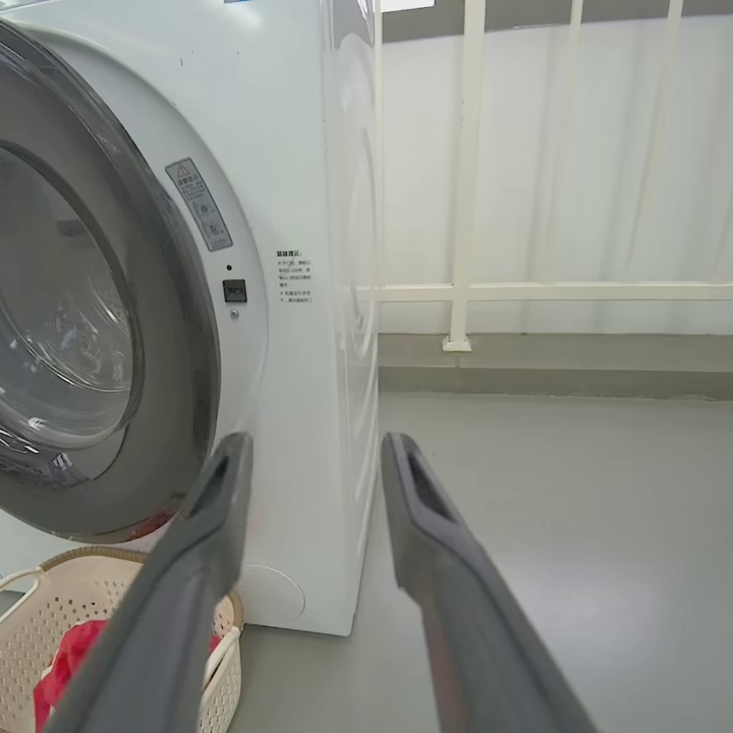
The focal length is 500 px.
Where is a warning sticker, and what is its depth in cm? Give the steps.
Pixel: (182, 171)
Edge pixels: (177, 161), (223, 248)
Size in pixels = √((223 − 177)² + (248 − 161)²) = 98 px
Physical size ≈ 8.4 cm
Depth = focal length × physical size ÷ size in pixels = 500 × 8.4 ÷ 98 = 42.9 cm
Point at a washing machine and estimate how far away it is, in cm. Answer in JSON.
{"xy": [78, 166], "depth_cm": 38.0}
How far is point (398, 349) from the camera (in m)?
1.30
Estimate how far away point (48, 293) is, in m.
0.56
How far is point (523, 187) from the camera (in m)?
1.17
